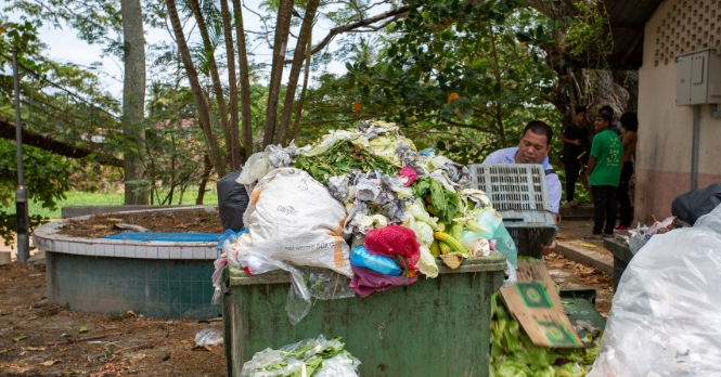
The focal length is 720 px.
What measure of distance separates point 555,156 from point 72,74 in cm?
822

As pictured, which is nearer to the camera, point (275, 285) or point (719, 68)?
point (275, 285)

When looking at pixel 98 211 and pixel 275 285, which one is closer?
pixel 275 285

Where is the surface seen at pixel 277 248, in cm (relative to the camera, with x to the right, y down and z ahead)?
(-38, 27, 330)

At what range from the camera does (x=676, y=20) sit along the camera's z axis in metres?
8.38

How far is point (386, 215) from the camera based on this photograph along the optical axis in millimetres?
3500

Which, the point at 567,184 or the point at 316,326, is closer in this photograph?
the point at 316,326

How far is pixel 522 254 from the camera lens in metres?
4.51

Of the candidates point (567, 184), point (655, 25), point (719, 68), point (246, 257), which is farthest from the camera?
point (567, 184)

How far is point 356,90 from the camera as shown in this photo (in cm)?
980

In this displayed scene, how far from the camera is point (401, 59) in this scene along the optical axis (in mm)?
8906

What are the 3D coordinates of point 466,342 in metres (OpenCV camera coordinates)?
(0.52, 0.76, 3.54)

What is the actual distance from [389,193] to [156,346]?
8.43 ft

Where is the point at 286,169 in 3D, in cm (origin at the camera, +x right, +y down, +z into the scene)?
(-37, -10, 366)

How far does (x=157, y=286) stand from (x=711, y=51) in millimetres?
5813

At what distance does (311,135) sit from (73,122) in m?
3.44

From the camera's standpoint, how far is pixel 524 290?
168 inches

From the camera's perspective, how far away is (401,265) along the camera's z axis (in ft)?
10.8

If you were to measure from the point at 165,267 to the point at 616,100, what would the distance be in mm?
8473

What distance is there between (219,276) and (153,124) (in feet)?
27.1

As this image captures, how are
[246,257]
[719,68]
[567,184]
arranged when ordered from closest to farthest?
[246,257] < [719,68] < [567,184]

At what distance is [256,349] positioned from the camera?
335 cm

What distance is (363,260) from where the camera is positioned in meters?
3.28
